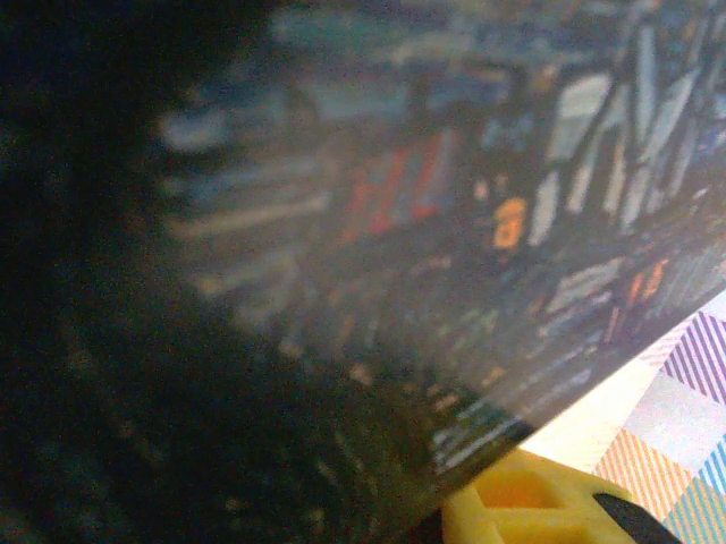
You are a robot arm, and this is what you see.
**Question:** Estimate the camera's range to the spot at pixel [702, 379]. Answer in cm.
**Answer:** 53.1 cm

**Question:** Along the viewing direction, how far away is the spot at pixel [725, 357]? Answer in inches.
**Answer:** 20.5 in

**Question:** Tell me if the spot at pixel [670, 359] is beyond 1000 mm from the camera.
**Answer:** no

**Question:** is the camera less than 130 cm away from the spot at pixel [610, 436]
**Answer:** yes

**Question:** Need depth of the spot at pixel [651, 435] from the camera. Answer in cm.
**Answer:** 55.4 cm

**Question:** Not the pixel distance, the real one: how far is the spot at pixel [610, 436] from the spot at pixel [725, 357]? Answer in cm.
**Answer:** 16.8 cm

